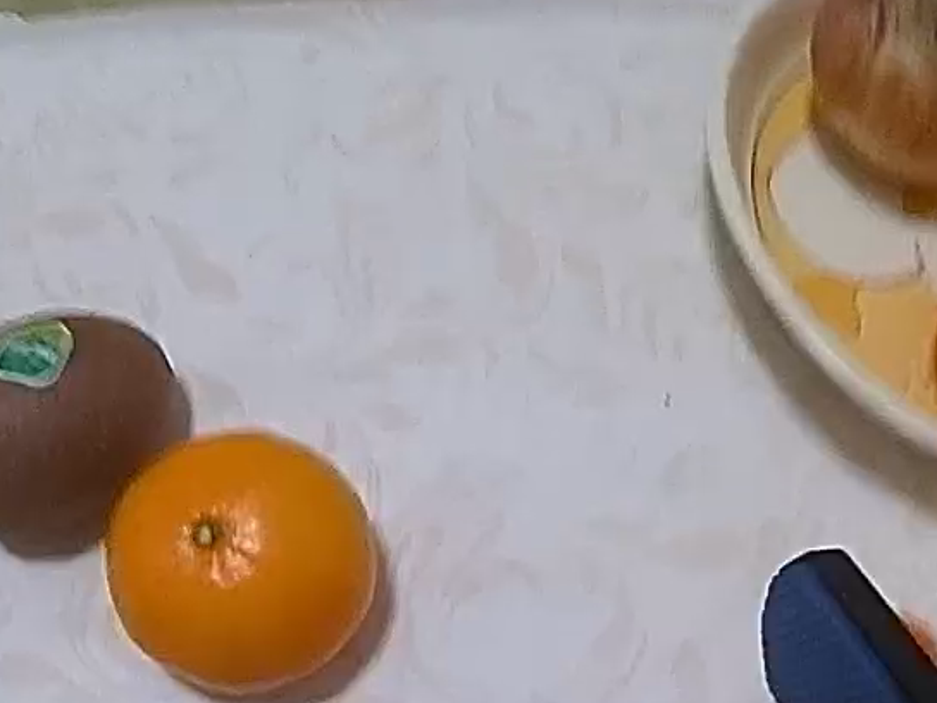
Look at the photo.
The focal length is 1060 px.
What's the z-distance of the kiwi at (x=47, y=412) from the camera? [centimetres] 23.8
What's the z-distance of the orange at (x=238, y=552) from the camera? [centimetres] 20.8
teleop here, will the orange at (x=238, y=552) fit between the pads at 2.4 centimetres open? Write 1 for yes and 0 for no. 0
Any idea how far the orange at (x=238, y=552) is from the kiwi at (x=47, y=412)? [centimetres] 6.0
